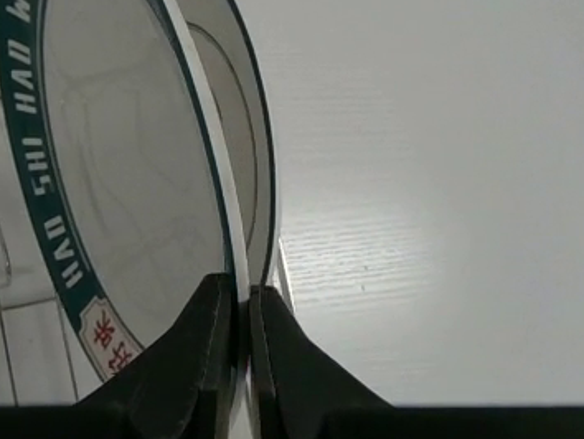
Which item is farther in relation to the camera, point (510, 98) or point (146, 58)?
point (510, 98)

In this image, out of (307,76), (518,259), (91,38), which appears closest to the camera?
(91,38)

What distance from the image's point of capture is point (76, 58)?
0.731 ft

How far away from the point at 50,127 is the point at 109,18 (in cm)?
6.3

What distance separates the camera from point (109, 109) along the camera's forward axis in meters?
0.21

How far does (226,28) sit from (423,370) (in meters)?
0.27

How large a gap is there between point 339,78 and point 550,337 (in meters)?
0.21

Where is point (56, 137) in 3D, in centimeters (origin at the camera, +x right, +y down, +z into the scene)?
(-9.1, -3.2, 24.5)

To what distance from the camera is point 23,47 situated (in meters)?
0.24

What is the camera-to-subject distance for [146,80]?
193 millimetres

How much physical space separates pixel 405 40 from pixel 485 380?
217 mm

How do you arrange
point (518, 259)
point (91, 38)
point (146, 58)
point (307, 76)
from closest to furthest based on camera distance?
1. point (146, 58)
2. point (91, 38)
3. point (307, 76)
4. point (518, 259)

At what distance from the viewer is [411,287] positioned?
40.2cm

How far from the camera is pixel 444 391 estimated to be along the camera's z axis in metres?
0.40

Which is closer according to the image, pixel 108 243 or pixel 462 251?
pixel 108 243

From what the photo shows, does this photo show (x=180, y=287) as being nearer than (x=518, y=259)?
Yes

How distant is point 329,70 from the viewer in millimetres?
397

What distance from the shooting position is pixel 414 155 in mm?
408

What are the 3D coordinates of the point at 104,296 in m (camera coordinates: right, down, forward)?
(-0.069, 0.028, 0.237)

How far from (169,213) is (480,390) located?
284 mm

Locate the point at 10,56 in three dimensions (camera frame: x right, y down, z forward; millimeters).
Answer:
(-113, -65, 251)

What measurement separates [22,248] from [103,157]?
0.496 feet

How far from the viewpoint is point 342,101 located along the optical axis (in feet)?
1.31
